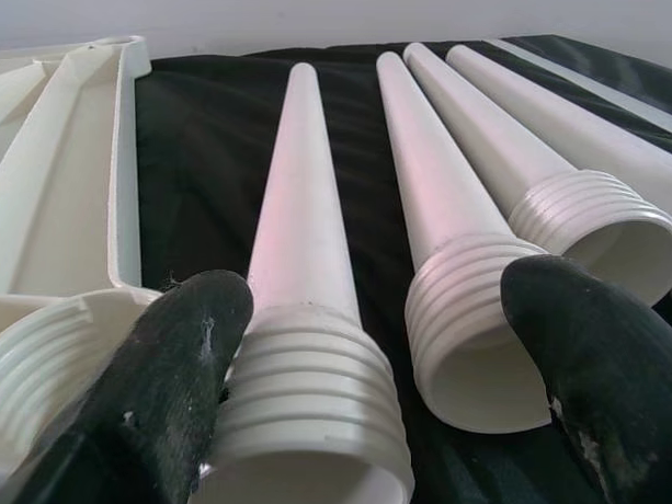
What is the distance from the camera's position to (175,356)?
64 mm

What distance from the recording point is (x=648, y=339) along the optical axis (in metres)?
0.06

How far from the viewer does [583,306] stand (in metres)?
0.07

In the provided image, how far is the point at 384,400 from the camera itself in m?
0.09

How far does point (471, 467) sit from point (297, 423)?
0.198ft

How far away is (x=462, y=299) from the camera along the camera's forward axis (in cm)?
11.4

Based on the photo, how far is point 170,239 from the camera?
0.748ft

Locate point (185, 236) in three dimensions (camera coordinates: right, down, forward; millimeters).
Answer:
(-78, -8, 230)

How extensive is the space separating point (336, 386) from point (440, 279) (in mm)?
49

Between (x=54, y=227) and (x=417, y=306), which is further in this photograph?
(x=54, y=227)

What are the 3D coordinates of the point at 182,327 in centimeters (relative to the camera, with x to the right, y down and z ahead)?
(-2.4, 1.2, 6.9)

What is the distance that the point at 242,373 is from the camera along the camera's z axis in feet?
0.29

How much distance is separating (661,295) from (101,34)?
560 millimetres

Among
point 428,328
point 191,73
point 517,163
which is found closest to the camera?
point 428,328

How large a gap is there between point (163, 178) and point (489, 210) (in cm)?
21.7

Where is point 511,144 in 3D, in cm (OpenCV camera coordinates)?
(8.3, -5.1, 20.5)

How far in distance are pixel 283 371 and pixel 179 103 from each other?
388 millimetres

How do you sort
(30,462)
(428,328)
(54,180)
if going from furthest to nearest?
(54,180) → (428,328) → (30,462)

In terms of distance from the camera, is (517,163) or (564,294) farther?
(517,163)

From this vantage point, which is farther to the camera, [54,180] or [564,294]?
[54,180]

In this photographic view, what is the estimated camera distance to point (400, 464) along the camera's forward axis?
8.6 cm

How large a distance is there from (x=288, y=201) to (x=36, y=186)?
0.615ft

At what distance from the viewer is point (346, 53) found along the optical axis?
517 mm
